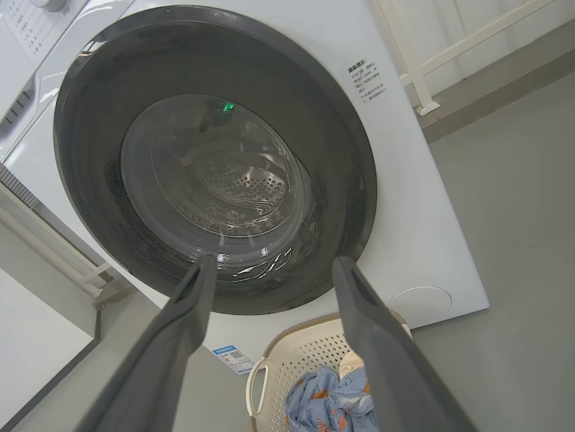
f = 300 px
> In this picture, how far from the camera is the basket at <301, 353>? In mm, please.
614 mm
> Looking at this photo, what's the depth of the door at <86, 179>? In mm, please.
435 mm
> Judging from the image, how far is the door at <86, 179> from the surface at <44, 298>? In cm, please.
122.1 cm
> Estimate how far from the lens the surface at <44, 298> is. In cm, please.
125.1 cm
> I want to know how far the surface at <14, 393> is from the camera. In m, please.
1.248 m
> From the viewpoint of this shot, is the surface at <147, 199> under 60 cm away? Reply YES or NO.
YES
